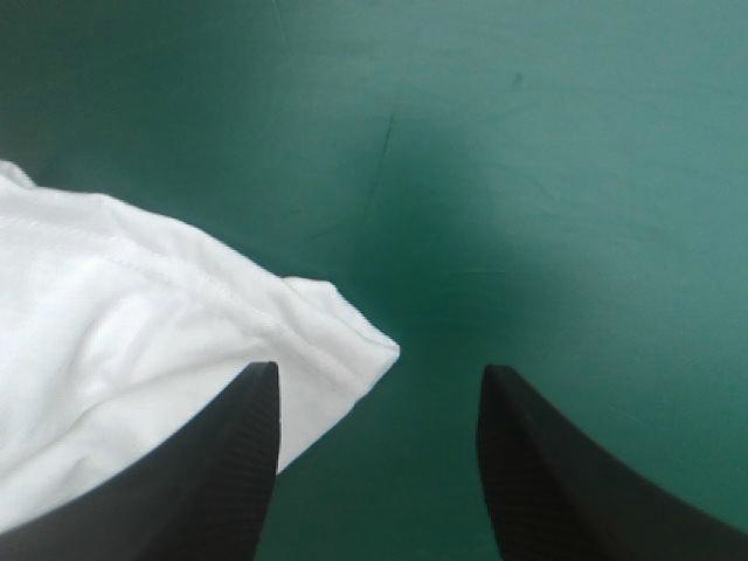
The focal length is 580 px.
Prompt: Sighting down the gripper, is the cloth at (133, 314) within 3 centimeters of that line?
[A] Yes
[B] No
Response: B

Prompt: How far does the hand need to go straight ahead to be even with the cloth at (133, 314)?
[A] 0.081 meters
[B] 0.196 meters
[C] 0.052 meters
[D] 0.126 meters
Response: C

